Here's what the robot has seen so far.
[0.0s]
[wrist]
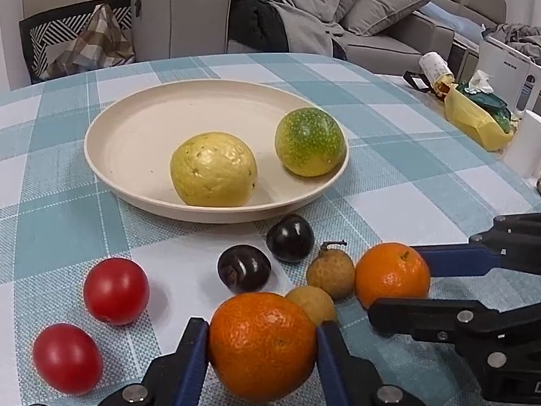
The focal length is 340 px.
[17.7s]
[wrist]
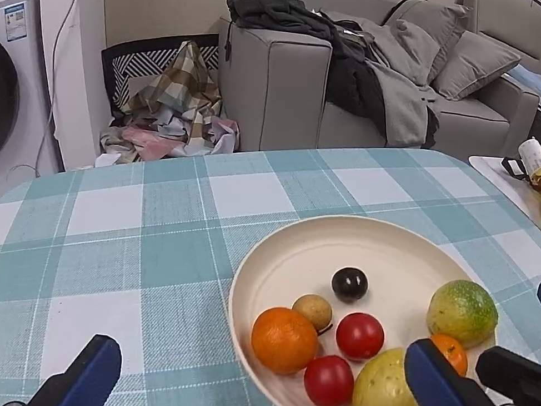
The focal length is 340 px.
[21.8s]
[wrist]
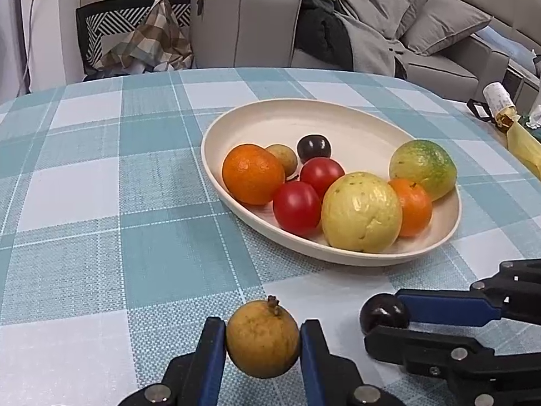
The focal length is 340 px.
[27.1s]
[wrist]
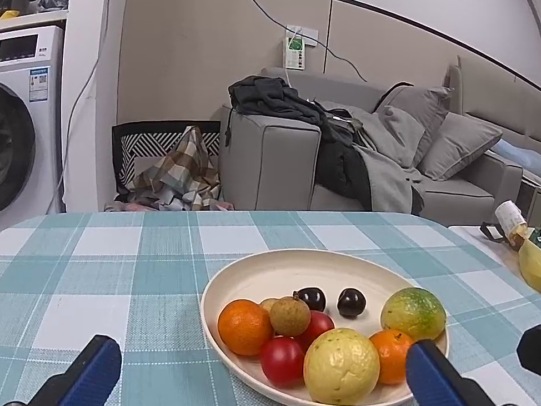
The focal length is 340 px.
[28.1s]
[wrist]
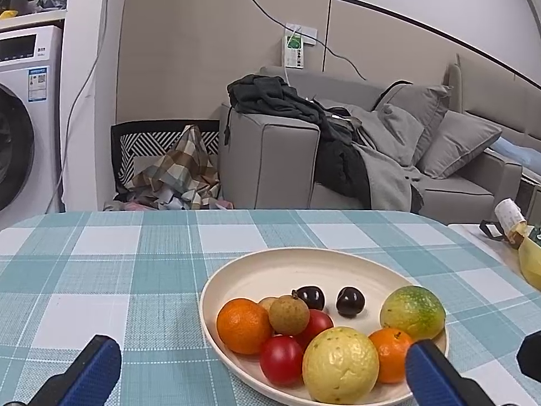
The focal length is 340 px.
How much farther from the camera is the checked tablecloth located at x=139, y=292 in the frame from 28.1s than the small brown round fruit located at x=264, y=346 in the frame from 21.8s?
183 mm
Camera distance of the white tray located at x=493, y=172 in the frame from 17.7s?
approx. 687 mm
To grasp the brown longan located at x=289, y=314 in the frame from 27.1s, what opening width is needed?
approx. 28 mm
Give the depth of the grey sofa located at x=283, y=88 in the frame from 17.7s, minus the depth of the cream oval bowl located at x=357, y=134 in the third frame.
549 mm
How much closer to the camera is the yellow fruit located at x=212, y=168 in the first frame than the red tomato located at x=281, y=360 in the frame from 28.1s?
27 mm
